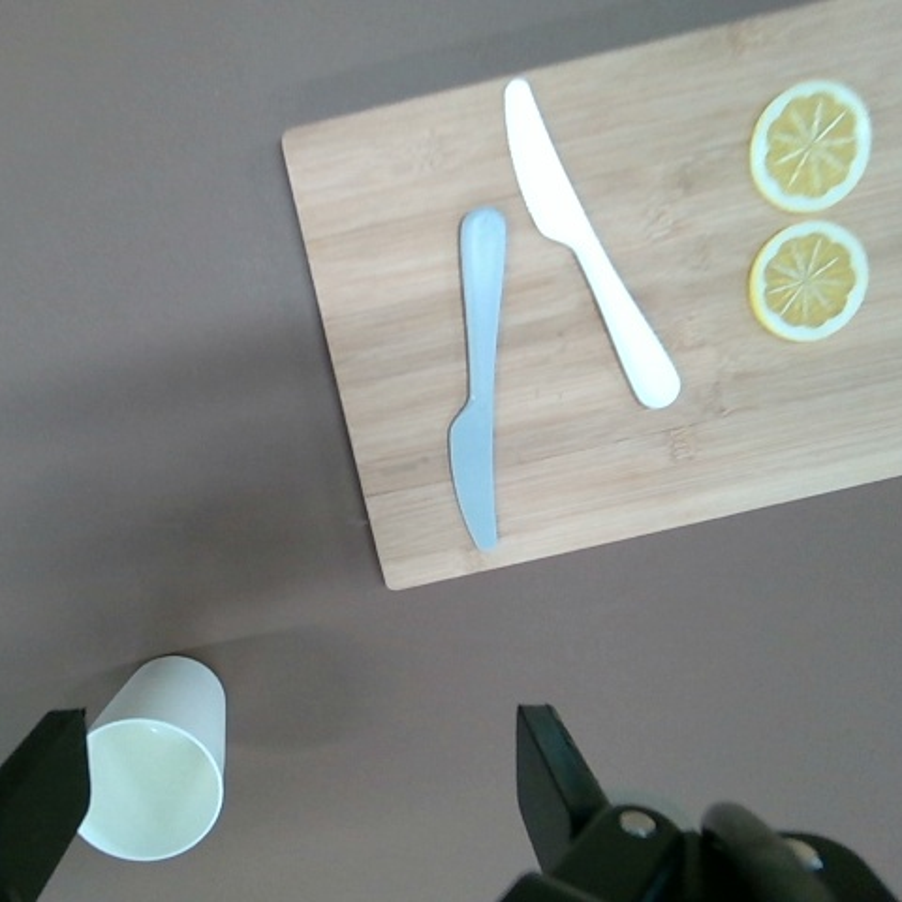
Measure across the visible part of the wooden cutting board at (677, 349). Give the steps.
Actual size ≈ 24.3 cm
Edge pixels: (609, 53), (716, 517)
Apparent size = √((716 − 609)² + (517 − 53)²) = 476 px
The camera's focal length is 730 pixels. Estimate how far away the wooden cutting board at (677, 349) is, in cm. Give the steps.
Distance = focal length × actual size ÷ apparent size = 730 × 24.3 ÷ 476 = 37.3 cm
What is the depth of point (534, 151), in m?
0.351
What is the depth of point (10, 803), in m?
0.115
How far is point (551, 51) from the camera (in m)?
0.352
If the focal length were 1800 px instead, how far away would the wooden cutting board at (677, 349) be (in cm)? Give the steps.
Distance = focal length × actual size ÷ apparent size = 1800 × 24.3 ÷ 476 = 91.9 cm
